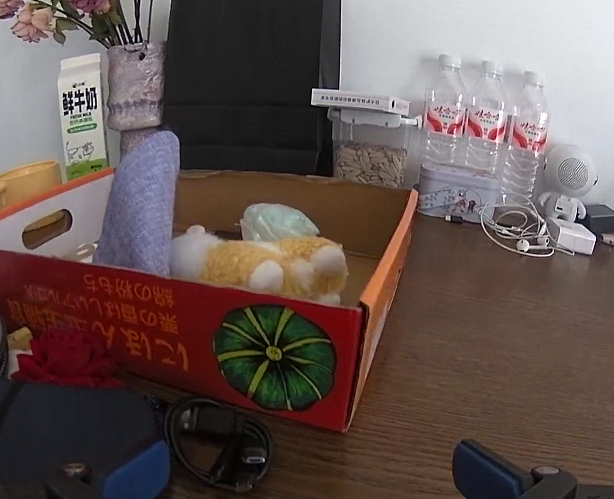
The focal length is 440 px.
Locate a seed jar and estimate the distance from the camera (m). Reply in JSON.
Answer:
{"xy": [370, 154], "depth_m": 0.567}

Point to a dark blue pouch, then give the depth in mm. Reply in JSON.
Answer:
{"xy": [13, 438], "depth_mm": 134}

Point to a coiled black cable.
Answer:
(221, 438)

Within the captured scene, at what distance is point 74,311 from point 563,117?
2.222 ft

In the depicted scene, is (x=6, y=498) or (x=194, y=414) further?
(x=194, y=414)

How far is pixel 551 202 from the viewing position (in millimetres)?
580

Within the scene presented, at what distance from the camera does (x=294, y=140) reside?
23.40 inches

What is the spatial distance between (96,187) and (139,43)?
0.317 metres

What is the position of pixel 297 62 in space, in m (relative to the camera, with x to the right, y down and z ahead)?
(-0.013, -0.257, 0.556)

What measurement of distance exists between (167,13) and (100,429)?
0.761 m

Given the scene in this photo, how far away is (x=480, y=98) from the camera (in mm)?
575

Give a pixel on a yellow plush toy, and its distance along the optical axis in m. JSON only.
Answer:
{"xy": [271, 265], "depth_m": 0.237}

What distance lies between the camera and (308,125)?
581 millimetres

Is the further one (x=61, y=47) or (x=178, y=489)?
(x=61, y=47)

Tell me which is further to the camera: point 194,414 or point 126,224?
point 126,224

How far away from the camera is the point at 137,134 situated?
0.668 meters

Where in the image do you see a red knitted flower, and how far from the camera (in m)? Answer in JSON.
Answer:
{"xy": [69, 365], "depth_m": 0.191}

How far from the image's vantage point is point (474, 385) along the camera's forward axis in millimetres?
234

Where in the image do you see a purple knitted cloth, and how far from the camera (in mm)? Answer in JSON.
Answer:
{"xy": [142, 204], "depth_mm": 253}

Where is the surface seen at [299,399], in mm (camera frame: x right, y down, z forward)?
(-4, 69, 193)

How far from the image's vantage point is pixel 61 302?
0.728 ft

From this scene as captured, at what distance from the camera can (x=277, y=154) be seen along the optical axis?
1.996 feet

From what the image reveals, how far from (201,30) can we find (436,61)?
35.1 centimetres
